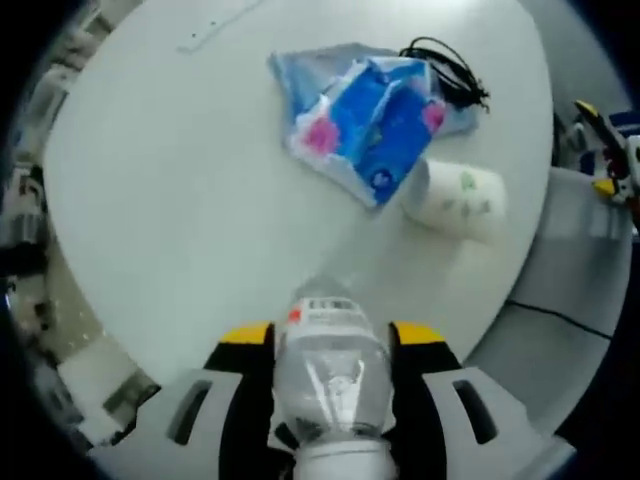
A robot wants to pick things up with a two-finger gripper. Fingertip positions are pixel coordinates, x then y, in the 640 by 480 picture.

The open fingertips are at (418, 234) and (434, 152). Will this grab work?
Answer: Yes

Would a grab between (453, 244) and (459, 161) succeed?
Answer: Yes

